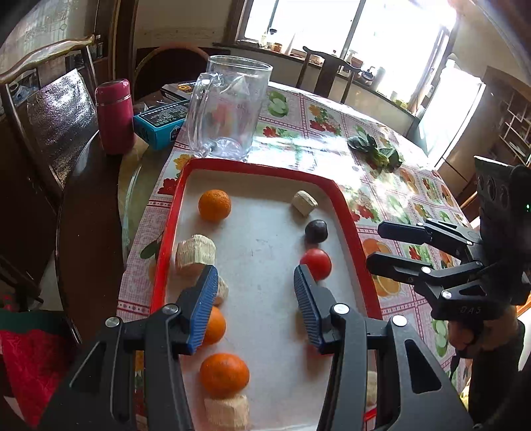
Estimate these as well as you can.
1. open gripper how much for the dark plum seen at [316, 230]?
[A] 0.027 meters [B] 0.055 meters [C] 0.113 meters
A
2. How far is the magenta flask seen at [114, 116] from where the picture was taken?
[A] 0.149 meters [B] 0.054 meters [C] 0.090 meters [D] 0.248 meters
D
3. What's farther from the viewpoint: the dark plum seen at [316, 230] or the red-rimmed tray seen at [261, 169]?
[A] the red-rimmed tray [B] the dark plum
A
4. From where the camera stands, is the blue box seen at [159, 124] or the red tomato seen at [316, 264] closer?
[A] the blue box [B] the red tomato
B
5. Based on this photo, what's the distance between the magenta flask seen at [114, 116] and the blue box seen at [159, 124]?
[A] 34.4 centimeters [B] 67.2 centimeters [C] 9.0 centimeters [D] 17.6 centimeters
C
